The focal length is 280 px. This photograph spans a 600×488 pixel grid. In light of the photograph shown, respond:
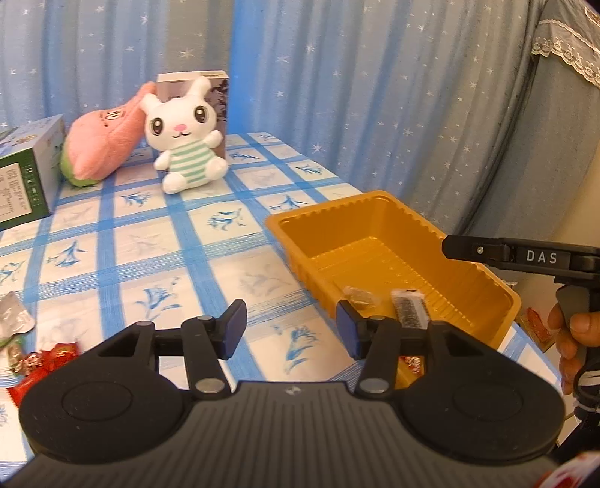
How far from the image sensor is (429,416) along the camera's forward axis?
0.044 metres

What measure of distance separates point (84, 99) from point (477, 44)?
4.356 feet

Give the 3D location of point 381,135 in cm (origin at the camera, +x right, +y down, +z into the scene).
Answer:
(30.2, -34.7, 87.8)

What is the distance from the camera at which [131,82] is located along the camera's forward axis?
56.8cm

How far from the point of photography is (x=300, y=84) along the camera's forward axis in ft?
2.237

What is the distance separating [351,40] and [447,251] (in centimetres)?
70.0

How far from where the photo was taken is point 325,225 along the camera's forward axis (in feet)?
1.184

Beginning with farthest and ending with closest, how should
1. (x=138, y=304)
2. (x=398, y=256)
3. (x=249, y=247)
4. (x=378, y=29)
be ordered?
(x=378, y=29), (x=398, y=256), (x=249, y=247), (x=138, y=304)

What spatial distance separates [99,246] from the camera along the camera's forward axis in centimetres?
31.6

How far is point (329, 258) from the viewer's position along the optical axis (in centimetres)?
37.2

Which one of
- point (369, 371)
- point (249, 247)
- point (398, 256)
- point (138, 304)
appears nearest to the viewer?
point (369, 371)

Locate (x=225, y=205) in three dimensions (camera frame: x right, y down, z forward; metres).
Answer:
(-0.105, -0.049, 0.427)

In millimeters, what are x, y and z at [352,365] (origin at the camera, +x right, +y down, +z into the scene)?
(58, 127, 252)

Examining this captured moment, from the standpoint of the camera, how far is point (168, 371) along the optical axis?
0.218m

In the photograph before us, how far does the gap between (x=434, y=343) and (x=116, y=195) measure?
49.8 cm

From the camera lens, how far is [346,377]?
241 millimetres

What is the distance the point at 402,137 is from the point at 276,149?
1.734ft

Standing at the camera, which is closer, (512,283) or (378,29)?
(378,29)

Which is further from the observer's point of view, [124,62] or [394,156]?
[394,156]

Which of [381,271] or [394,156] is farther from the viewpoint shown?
[394,156]

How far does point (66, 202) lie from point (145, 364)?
0.487 metres

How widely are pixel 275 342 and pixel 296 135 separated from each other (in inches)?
25.59

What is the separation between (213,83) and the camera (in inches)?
16.94
